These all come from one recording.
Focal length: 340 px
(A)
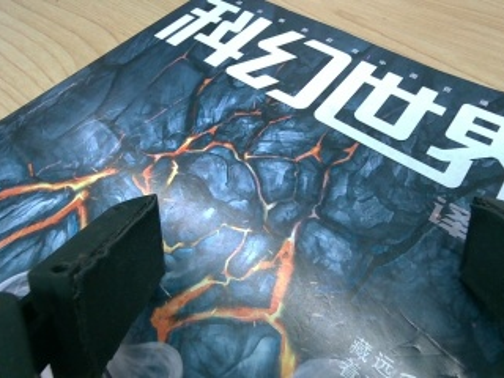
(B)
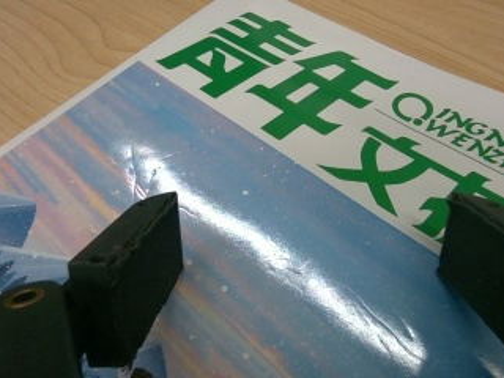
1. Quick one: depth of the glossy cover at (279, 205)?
11.3 centimetres
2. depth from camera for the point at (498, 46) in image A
18.1 centimetres
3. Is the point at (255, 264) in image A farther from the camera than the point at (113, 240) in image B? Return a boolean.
true
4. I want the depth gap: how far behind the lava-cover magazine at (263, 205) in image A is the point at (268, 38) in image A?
4.5 centimetres
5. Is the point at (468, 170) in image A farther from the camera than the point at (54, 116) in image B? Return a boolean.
false
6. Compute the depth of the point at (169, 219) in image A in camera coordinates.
11.0 centimetres
